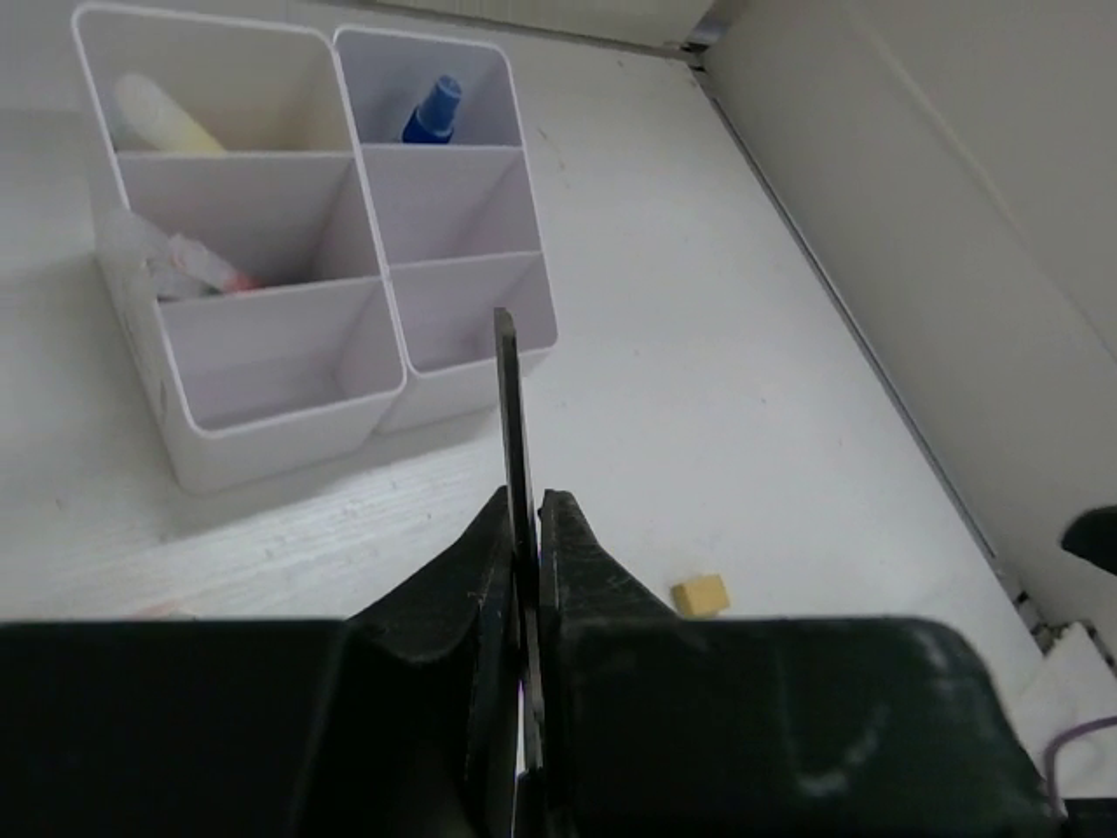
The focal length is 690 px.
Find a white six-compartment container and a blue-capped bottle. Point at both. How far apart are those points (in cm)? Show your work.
White six-compartment container: at (316, 348), depth ≈ 33.5 cm
Blue-capped bottle: at (428, 126), depth ≈ 33.4 cm
Offset in the image plane ≈ 12.2 cm
Depth offset = 33.5 - 33.4 = 0.1 cm
Total distance = √(offset in the image plane² + depth offset²) = √(12.2² + 0.1²) = 12.2 cm
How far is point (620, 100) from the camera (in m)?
0.646
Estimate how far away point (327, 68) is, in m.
0.298
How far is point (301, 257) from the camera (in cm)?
34.8
